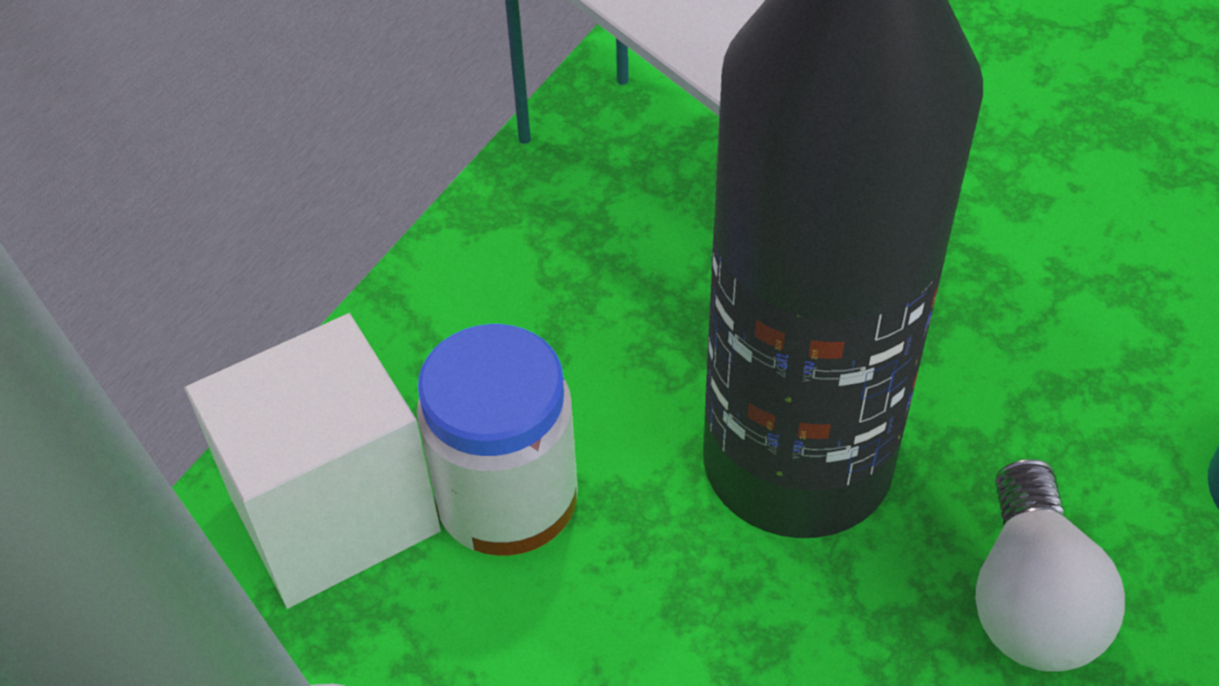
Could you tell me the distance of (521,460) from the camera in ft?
1.972

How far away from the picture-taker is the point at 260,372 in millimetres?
615

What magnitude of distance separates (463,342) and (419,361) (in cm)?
11.8

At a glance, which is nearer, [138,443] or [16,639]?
[16,639]

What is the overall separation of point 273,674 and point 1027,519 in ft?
1.239

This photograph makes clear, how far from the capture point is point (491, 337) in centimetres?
61.6

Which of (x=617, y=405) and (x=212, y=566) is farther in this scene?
(x=617, y=405)

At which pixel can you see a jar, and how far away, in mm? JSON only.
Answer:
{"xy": [498, 439], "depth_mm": 587}

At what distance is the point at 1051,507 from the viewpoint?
24.60 inches

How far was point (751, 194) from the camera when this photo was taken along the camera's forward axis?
0.511 meters

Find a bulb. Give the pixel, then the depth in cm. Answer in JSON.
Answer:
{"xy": [1046, 578], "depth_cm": 58.5}

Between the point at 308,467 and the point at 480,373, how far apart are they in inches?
3.05

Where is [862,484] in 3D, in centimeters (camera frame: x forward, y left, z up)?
(63.8, -10.8, -6.0)

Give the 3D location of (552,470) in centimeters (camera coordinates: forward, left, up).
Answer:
(61.9, 2.4, -5.3)

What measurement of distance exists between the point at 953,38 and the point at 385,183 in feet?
4.604

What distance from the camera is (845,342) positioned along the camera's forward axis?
0.550m

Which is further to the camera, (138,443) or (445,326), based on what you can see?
(445,326)

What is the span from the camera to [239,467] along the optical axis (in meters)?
0.586

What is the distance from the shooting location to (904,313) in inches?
21.59
